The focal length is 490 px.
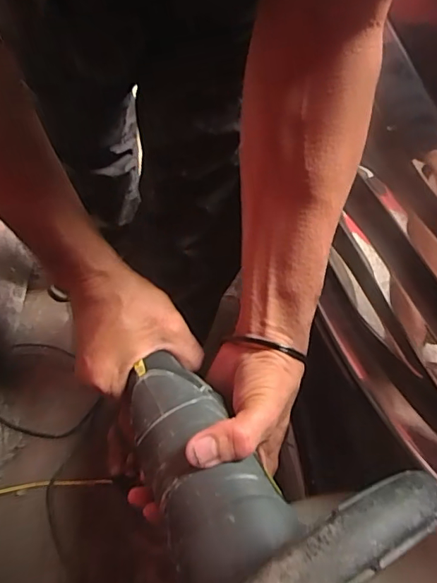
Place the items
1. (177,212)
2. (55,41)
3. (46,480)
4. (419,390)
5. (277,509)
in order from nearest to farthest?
(277,509), (419,390), (55,41), (177,212), (46,480)

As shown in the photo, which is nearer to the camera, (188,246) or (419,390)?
(419,390)

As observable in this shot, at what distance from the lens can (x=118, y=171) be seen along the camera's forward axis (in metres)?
0.865

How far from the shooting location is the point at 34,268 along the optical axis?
45.91 inches

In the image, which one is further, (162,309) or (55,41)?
(55,41)

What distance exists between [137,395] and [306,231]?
16.4 cm

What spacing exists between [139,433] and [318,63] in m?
0.265

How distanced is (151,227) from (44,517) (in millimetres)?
518

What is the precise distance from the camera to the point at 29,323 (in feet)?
3.543

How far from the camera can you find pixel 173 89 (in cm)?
50.9

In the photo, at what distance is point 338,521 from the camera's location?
0.197m

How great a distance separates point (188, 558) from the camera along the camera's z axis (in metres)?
0.265

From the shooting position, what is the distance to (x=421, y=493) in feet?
0.704

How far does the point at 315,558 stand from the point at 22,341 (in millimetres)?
946

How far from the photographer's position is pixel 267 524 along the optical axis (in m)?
0.265

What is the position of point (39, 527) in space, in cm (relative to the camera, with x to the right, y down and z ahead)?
(-29.2, 38.6, 79.4)

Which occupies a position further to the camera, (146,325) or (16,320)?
(16,320)

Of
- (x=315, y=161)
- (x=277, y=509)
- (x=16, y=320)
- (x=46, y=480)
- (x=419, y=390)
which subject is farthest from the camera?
(x=16, y=320)

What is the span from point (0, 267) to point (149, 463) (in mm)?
864

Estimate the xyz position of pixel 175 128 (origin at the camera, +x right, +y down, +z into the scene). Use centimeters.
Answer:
(-4.8, -17.8, 54.5)

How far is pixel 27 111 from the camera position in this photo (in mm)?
353

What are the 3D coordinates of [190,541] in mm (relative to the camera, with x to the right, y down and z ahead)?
(-15, 139, 268)

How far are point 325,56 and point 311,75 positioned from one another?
0.043 feet
